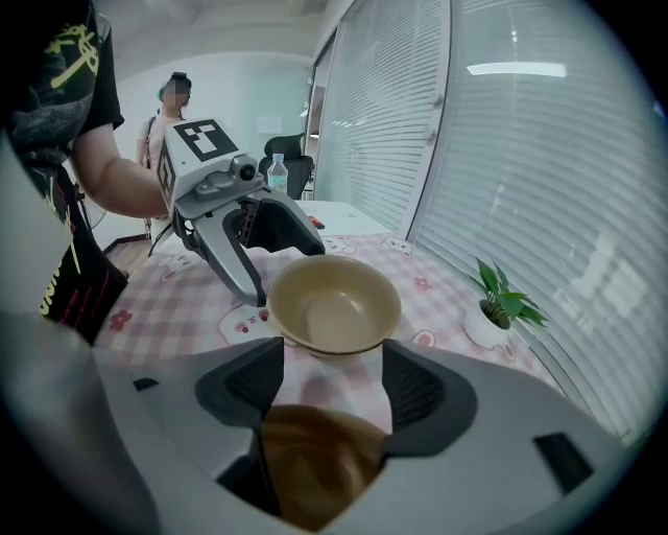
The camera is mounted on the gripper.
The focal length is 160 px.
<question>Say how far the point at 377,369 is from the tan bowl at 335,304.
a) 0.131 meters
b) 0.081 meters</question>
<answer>b) 0.081 meters</answer>
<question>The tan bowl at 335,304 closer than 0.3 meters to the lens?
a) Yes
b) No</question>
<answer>a) Yes</answer>
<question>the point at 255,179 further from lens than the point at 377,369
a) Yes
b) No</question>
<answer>a) Yes</answer>
